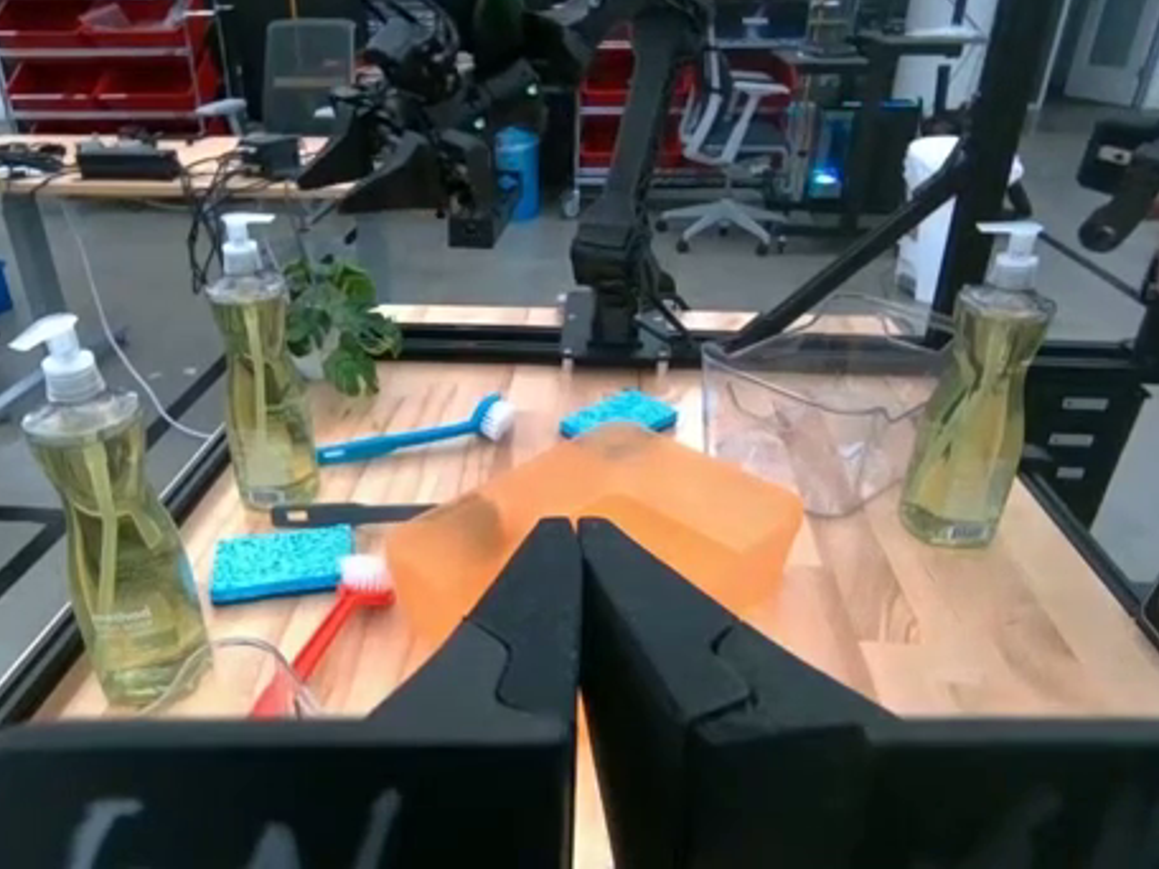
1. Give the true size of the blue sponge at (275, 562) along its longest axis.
~97 millimeters
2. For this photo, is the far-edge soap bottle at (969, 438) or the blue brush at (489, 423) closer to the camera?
the far-edge soap bottle
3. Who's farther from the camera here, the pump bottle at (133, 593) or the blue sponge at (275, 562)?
the blue sponge
